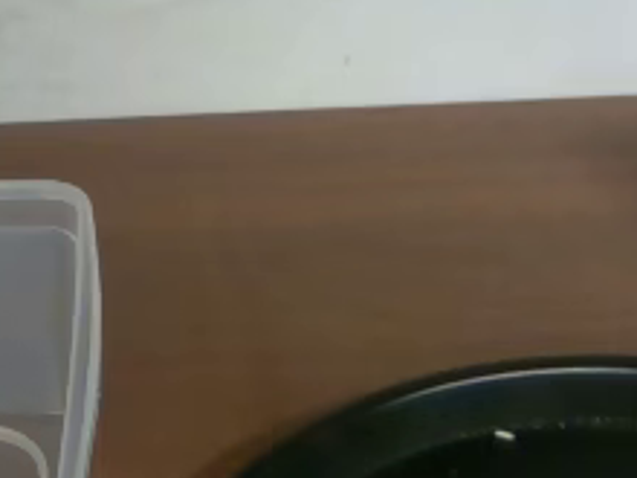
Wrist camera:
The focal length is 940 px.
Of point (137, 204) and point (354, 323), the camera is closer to point (354, 323).
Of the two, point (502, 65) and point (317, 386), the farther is point (502, 65).
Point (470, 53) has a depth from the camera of twenty-five inches.
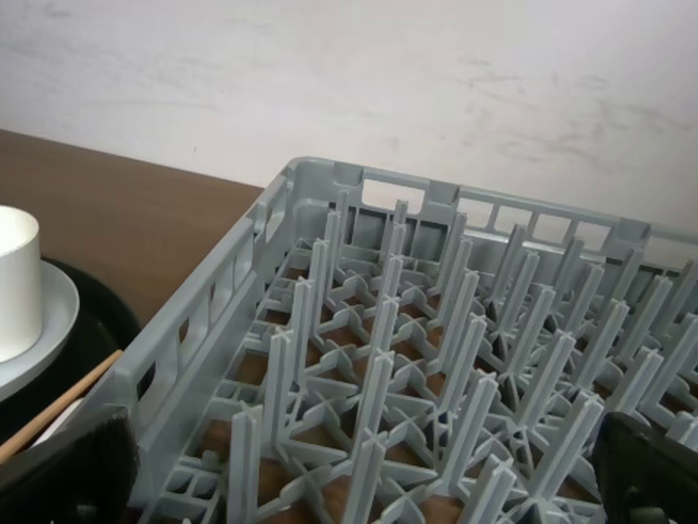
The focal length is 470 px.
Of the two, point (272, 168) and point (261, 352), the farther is point (272, 168).
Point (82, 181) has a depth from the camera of twenty-three inches.
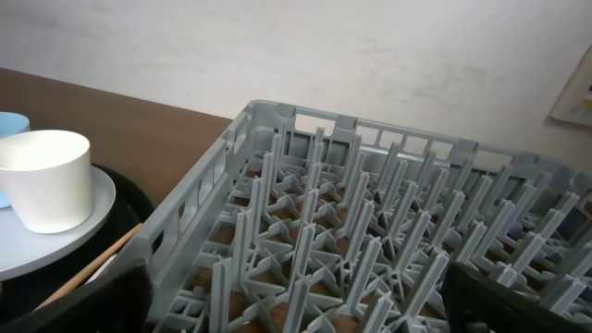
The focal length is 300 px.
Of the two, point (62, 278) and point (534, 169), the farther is point (534, 169).
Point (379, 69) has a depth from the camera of twenty-one inches.
